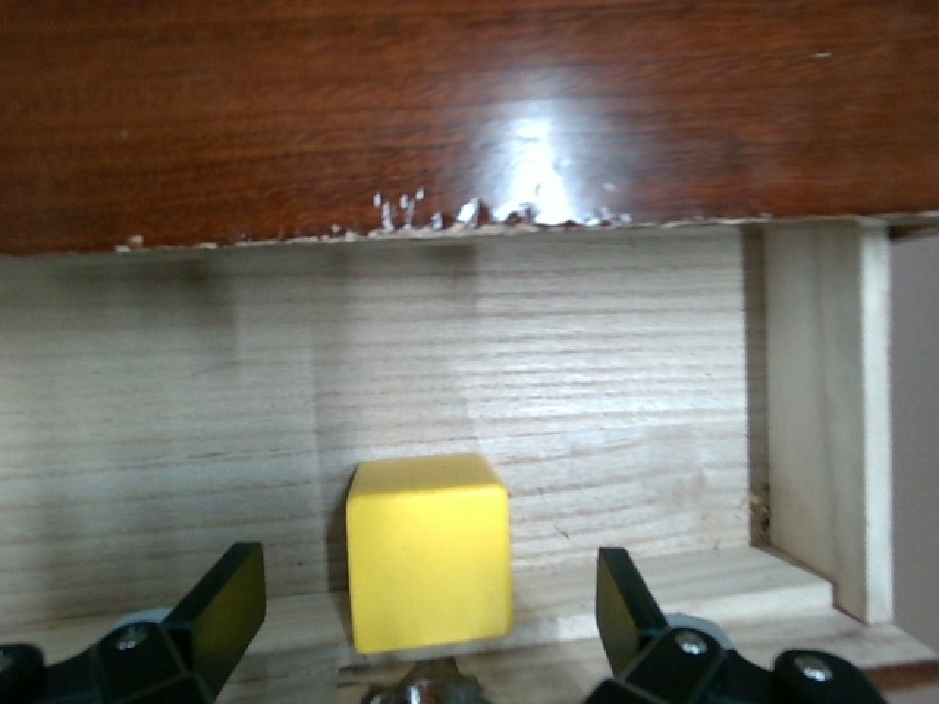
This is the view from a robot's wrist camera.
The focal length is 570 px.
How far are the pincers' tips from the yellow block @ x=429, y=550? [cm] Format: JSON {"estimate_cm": 1.7}
